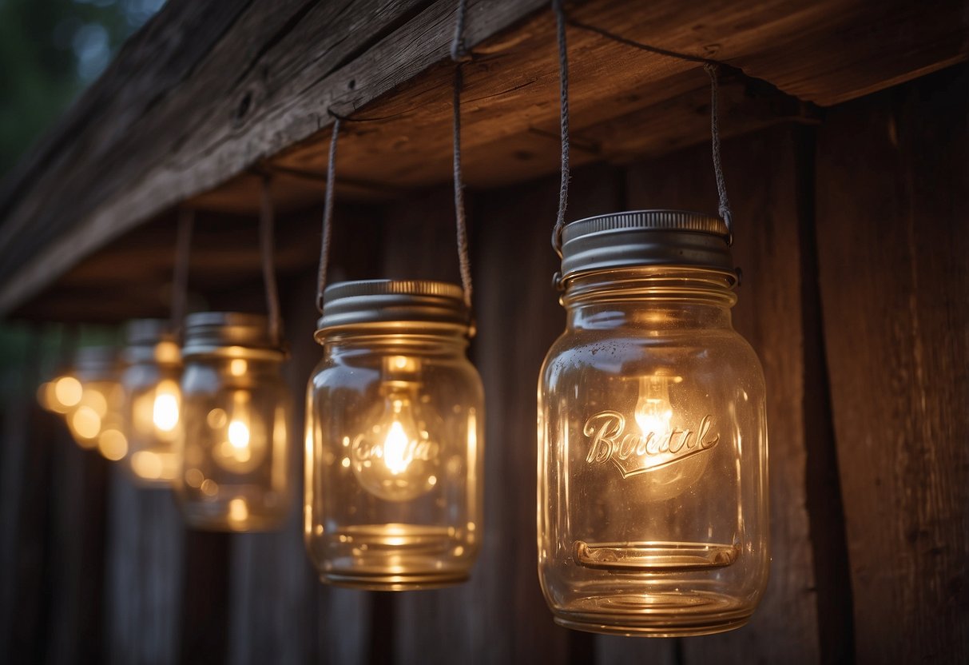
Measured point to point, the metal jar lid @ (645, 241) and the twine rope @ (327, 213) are eight inches apart.
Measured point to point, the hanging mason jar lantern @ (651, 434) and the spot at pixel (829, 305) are six inches apart.
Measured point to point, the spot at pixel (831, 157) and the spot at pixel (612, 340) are seven inches apart.
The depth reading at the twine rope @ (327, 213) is thirty inches.
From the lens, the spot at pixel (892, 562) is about twenty-seven inches away.
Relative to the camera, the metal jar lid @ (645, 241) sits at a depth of twenty-four inches.
